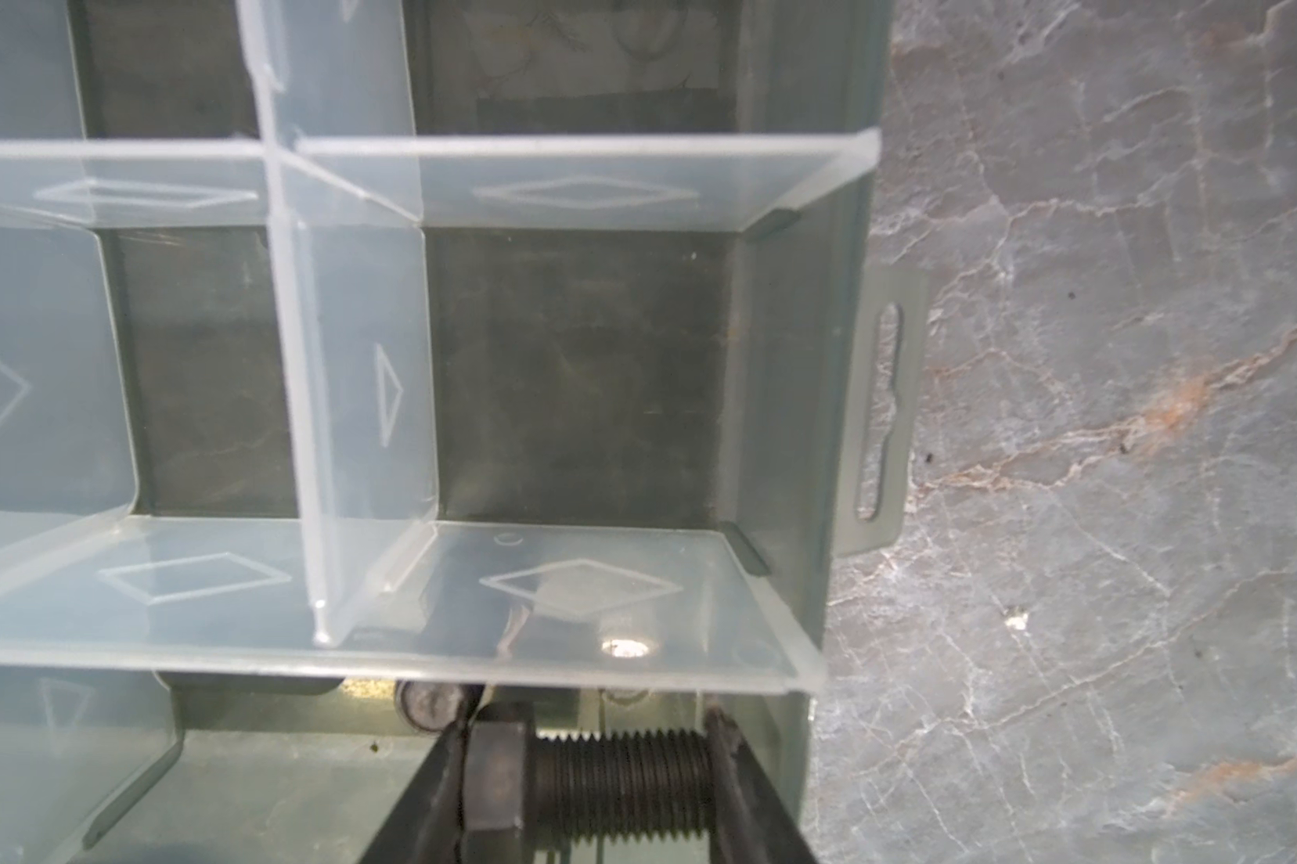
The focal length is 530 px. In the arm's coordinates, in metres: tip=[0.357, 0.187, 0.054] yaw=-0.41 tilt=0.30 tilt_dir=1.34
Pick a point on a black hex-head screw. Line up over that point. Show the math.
Black hex-head screw: at (619, 785)
Where the gripper would land: (581, 756)
Error right in the picture: about 0.007 m
Error up in the picture: about 0.000 m
Picture right, in the arm's axes = (cos(yaw), sin(yaw)) = (cos(-0.41), sin(-0.41)) = (0.917, -0.399)
Picture up, in the arm's axes = (-sin(yaw), cos(yaw)) = (0.399, 0.917)
Move = error right * picture right + error up * picture up = 0.007 * (0.917, -0.399) + 0.000 * (0.399, 0.917) = (0.006, -0.003) m
Goal = tip + move = (0.357, 0.187) + (0.006, -0.003) = (0.363, 0.184) m
Length of the move = sqrt(0.006^2 + (-0.003)^2) = 0.007 m
Lined up before moving (within 0.02 m)? 0.007 < 0.02, so yes
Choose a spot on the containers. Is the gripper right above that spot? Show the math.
Containers: at (548, 627)
Where the gripper would land: (581, 756)
Error right in the picture: about -0.005 m
Error up in the picture: about 0.025 m
Picture right, in the arm's axes = (cos(yaw), sin(yaw)) = (cos(-0.41), sin(-0.41)) = (0.917, -0.399)
Picture up, in the arm's axes = (-sin(yaw), cos(yaw)) = (0.399, 0.917)
Move = error right * picture right + error up * picture up = -0.005 * (0.917, -0.399) + 0.025 * (0.399, 0.917) = (0.005, 0.025) m
Goal = tip + move = (0.357, 0.187) + (0.005, 0.025) = (0.362, 0.212) m
Length of the move = sqrt(0.005^2 + 0.025^2) = 0.025 m
Lined up (within 0.02 m)? 0.025 >= 0.02, so no
